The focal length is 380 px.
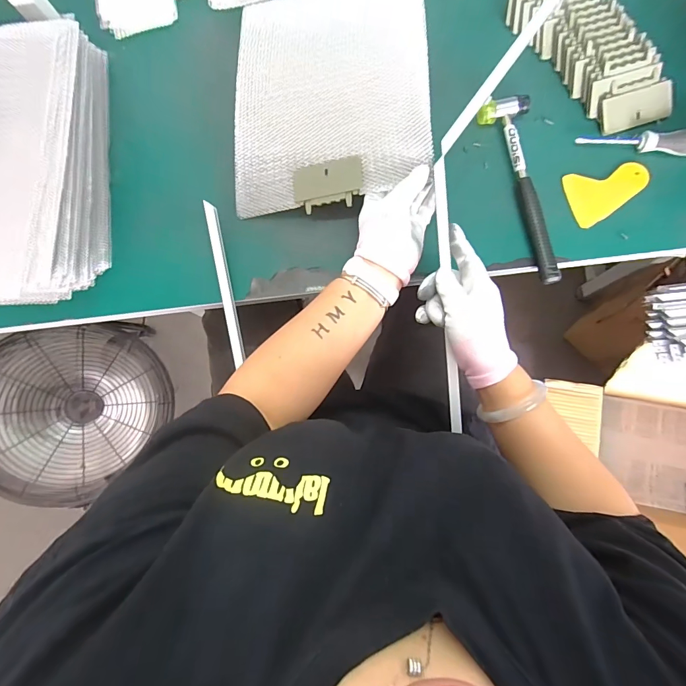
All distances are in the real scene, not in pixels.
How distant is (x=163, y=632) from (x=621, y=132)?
0.66 m

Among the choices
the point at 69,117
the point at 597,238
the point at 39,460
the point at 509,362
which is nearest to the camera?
the point at 509,362

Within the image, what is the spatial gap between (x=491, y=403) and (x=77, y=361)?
96.3 cm

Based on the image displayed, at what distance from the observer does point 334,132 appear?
18.38 inches

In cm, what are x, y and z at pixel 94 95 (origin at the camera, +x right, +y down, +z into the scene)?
(-32.6, -32.4, 50.1)

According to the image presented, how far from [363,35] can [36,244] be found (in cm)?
46.4

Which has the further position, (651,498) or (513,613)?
(651,498)

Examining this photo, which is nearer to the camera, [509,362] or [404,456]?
[404,456]

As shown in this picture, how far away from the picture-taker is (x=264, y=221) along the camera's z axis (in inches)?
19.50

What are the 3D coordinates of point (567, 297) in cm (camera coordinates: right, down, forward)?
(69.5, -14.0, 118.1)

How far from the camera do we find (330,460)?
29.2 centimetres

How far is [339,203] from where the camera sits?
45.9 cm

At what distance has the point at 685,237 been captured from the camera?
497 mm

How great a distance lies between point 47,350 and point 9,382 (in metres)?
0.10

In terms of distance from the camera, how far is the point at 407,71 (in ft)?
1.50

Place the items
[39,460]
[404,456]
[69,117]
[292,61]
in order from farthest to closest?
[39,460]
[292,61]
[69,117]
[404,456]

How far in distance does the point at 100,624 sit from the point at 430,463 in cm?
22.5

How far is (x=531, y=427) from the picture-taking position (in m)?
0.39

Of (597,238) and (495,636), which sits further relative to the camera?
(597,238)

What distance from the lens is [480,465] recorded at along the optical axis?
1.031ft

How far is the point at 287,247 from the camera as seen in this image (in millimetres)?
488

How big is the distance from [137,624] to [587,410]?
0.86 metres

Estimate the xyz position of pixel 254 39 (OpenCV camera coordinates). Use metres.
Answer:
(-0.122, -0.417, 0.524)
